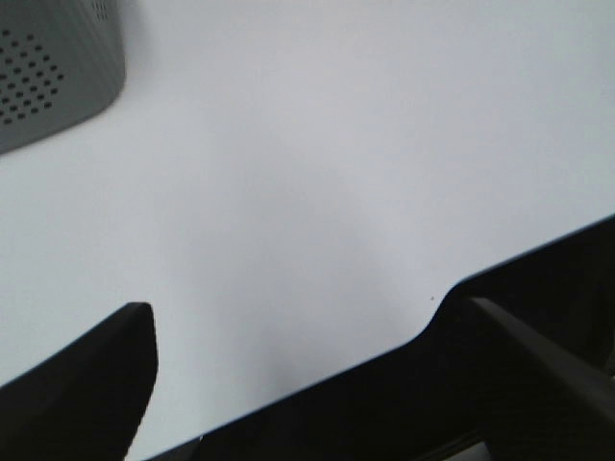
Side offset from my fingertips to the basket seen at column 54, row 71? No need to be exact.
18 centimeters to the left
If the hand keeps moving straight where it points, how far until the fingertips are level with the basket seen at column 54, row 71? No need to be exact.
26 centimeters
